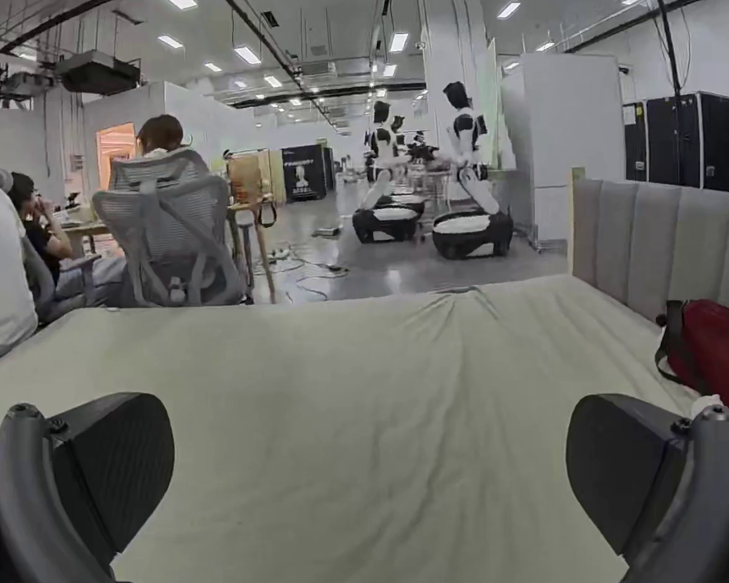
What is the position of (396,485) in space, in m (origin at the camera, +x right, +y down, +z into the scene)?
(0.044, 0.290, 0.483)

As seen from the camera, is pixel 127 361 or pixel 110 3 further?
pixel 110 3

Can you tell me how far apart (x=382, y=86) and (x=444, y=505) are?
7.905 meters

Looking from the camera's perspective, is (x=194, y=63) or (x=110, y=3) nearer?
(x=110, y=3)

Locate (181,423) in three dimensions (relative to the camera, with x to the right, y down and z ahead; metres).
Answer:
(-0.358, 0.275, 0.627)

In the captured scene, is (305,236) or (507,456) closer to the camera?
(507,456)

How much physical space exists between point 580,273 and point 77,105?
886.5cm

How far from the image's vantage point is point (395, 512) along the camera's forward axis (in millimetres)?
439

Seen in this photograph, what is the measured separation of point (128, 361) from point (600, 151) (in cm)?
352.9

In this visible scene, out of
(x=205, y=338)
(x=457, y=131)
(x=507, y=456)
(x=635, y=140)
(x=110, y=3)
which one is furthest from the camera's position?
(x=110, y=3)

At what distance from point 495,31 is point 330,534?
842.1 centimetres

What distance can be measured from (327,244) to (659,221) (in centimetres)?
349.8

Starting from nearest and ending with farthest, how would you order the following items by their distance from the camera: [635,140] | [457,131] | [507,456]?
[507,456] < [457,131] < [635,140]

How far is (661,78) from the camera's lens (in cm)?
422.5

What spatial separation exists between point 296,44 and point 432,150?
6624 mm

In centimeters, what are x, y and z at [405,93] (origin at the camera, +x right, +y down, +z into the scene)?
(88.3, -426.8, 682.3)

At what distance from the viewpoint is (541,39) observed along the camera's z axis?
19.537 ft

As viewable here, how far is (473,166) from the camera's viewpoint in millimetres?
2788

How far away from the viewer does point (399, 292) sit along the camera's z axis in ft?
8.137

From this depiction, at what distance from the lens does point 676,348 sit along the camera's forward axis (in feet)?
1.696

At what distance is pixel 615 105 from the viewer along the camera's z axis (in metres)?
2.351

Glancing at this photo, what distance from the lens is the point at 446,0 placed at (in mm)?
4404

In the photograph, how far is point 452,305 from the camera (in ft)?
3.475
